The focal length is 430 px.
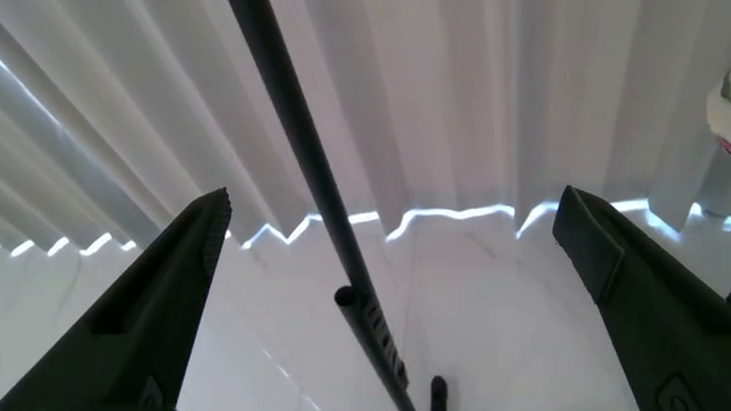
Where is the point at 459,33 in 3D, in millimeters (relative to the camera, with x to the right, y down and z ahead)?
(211, -386, 968)

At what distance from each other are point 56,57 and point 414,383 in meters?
1.229

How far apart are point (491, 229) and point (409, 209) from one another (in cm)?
27.6

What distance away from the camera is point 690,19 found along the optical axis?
88.4cm

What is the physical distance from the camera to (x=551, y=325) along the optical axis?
1.110 m

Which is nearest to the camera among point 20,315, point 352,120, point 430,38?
point 430,38

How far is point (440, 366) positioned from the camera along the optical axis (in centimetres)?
110.7

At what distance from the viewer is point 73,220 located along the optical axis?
64.49 inches

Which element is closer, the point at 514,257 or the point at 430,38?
the point at 430,38

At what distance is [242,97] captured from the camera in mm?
1160

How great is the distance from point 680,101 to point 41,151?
70.08 inches

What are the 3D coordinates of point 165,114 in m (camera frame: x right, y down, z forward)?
(-0.544, -0.248, 1.157)

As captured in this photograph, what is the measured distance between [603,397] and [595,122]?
67.4cm

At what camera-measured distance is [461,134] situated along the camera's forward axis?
1.201 metres

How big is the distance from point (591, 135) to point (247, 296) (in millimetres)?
1124

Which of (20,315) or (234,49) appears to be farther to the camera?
(20,315)

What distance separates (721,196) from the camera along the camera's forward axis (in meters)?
1.162

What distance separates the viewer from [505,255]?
4.198 ft

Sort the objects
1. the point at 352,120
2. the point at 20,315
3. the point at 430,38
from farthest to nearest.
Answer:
1. the point at 20,315
2. the point at 352,120
3. the point at 430,38

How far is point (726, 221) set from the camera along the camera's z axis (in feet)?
3.909

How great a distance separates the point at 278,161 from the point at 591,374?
103.2 cm

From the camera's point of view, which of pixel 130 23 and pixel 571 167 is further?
pixel 571 167

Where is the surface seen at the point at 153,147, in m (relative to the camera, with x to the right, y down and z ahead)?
(-0.639, -0.175, 1.281)
